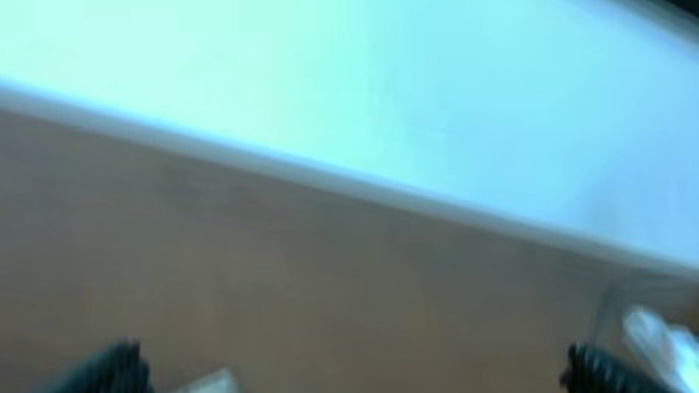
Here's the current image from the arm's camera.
direct distance the surface at (242, 332)–the surface at (247, 0): 37.5 cm
more remote of the surface at (242, 332) and the surface at (693, 247): the surface at (693, 247)
the surface at (310, 278) camera range: 50.3 cm
far object the surface at (111, 209) vs the surface at (378, 136): the surface at (378, 136)
distance camera to the surface at (143, 16): 55.3 cm
